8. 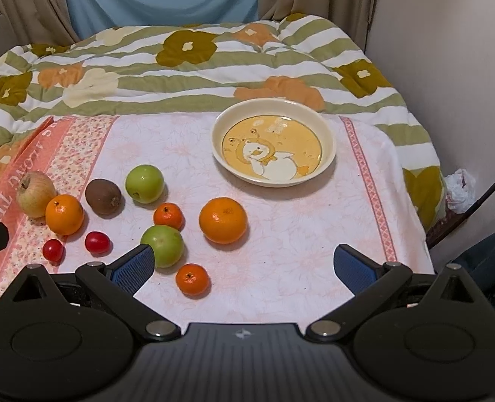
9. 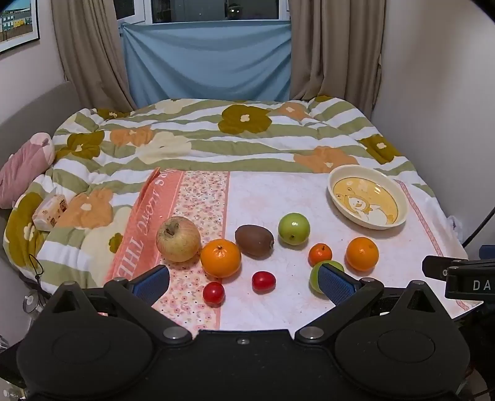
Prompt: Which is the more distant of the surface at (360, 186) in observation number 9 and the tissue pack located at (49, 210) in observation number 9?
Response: Comparing the tissue pack located at (49, 210) in observation number 9 and the surface at (360, 186) in observation number 9, the more distant object is the tissue pack located at (49, 210) in observation number 9.

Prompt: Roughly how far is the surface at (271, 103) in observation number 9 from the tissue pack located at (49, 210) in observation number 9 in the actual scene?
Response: From the surface at (271, 103) in observation number 9 to the tissue pack located at (49, 210) in observation number 9 it is 132.7 cm.

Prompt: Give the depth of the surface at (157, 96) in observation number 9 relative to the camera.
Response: The camera sees the surface at (157, 96) in observation number 9 at a depth of 145.0 cm.

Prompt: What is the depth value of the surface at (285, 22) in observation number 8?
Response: The surface at (285, 22) in observation number 8 lies at roughly 114.9 cm from the camera.

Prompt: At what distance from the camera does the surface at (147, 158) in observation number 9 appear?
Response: The z-distance from the camera to the surface at (147, 158) in observation number 9 is 91.2 cm.

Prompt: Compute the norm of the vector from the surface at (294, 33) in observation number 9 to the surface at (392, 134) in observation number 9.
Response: The straight-line distance between the surface at (294, 33) in observation number 9 and the surface at (392, 134) in observation number 9 is 88.1 cm.

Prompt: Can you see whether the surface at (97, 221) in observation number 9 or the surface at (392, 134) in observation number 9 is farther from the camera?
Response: Between the surface at (97, 221) in observation number 9 and the surface at (392, 134) in observation number 9, the one lying at greater depth is the surface at (392, 134) in observation number 9.

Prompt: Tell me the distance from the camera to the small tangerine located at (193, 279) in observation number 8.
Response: The small tangerine located at (193, 279) in observation number 8 appears at a camera distance of 29.9 cm.

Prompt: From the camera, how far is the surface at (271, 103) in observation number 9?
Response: The image puts the surface at (271, 103) in observation number 9 at a depth of 134.3 cm.

